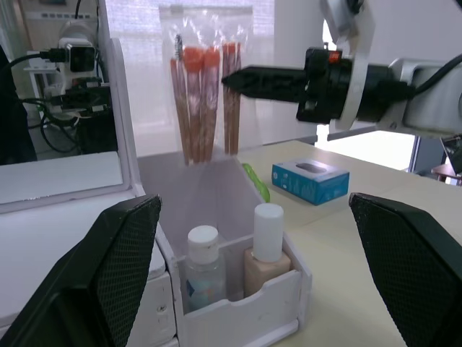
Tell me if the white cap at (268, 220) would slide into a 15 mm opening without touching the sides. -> no
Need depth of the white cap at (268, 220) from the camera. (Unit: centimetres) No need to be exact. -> 23 cm
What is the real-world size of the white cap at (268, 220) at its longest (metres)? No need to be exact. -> 0.05 m
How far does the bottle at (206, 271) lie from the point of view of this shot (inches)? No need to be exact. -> 9 in
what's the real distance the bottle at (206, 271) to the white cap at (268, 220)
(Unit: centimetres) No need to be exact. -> 6 cm
